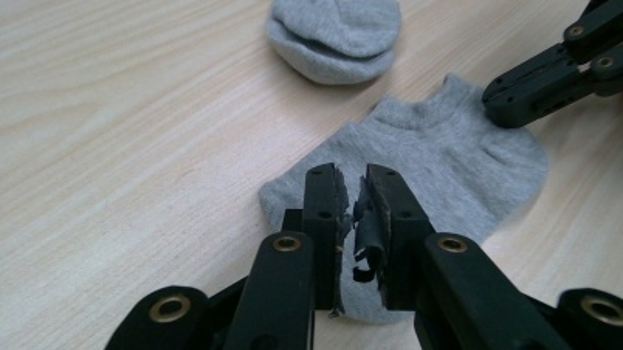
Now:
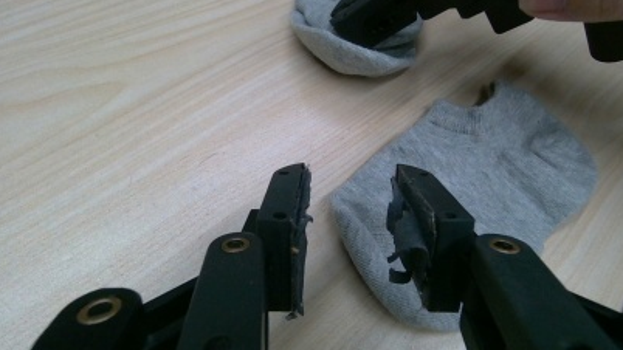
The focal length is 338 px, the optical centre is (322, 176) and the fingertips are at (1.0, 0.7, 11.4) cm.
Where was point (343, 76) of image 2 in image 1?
[319, 86]
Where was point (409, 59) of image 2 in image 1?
[386, 65]
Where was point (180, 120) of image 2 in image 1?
[156, 137]
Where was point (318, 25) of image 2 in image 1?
[298, 31]
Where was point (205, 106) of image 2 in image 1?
[180, 122]
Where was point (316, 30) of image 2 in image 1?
[290, 43]
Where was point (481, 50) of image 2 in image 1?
[461, 48]
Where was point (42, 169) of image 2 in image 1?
[17, 195]
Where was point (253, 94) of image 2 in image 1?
[229, 107]
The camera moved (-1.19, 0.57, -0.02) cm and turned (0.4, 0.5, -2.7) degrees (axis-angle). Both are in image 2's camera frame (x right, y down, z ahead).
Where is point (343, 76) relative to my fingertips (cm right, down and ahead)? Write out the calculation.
In image 1: (319, 86)
Lens distortion: small
Corrected for the turn = (319, 86) rotated by (-0.4, -0.5, 2.7) degrees = (320, 88)
Shift in x = 320 - 343 = -23 px
Pixels from centre = 320 - 322 = -2 px
Depth = (focal length · move right - pixels from centre · move ahead) / shift = (338 · (-1.19) - (-2) · (-0.02)) / (-23) = (-402.22 - 0.04) / (-23) = -402.26 / (-23) = 17.5 cm
Right of the camera = (x - centre x) · depth / focal length = (343 - 322) · 17.5 / 338 = 1.1 cm
Down from the camera = (y - centre y) · depth / focal length = (76 - 176) · 17.5 / 338 = -5.2 cm
Offset = (right, down, depth) - fingertips = (1.1, -5.2, 17.5) - (1.0, 0.7, 11.4) = (0.1, -5.9, 6.1) cm
Would closing now pinch that exact spot? no
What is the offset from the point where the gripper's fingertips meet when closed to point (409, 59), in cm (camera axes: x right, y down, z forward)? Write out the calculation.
In image 1: (386, 65)
Lens distortion: small
Corrected for the turn = (386, 65) rotated by (-0.4, -0.5, 2.7) degrees = (388, 71)
Shift in x = 388 - 409 = -21 px
Pixels from centre = 388 - 322 = 66 px
Depth = (focal length · move right - pixels from centre · move ahead) / shift = (338 · (-1.19) - 66 · (-0.02)) / (-21) = (-402.22 - (-1.32)) / (-21) = -400.9 / (-21) = 19.1 cm
Right of the camera = (x - centre x) · depth / focal length = (409 - 322) · 19.1 / 338 = 4.9 cm
Down from the camera = (y - centre y) · depth / focal length = (59 - 176) · 19.1 / 338 = -6.6 cm
Offset = (right, down, depth) - fingertips = (4.9, -6.6, 19.1) - (1.0, 0.7, 11.4) = (3.9, -7.3, 7.7) cm
Would closing now pinch that exact spot? no
